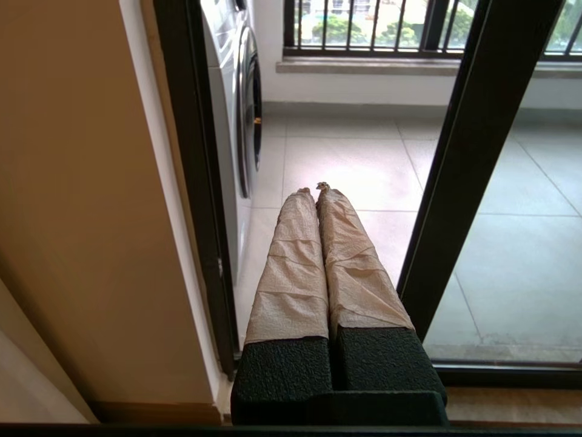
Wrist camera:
[request] Quick one: depth of the spot at pixel (167,76)?
[reply] Roughly 523 mm.
[request] Please tell me whether the spot at pixel (373,67) or the spot at pixel (2,110) is farther from the camera.
[reply] Probably the spot at pixel (373,67).
[request] Where along the depth axis is the spot at pixel (351,47), counting from the camera?
[reply] Roughly 2525 mm from the viewpoint.
[request] What's the as-the-crow-flies distance from the spot at pixel (351,47) to the spot at pixel (292,51)?
[reply] Somewhere around 387 mm.
[request] Please report the distance between the lens and the spot at pixel (292,51).
[reply] Its depth is about 2446 mm.
[request] Tell me if the spot at pixel (79,74) is farther away than the spot at pixel (181,216). Reply YES or NO.
[reply] NO.
[request] Measure the straight-line distance from the spot at pixel (79,74) to the spot at pixel (2,110).
[reply] approx 127 mm
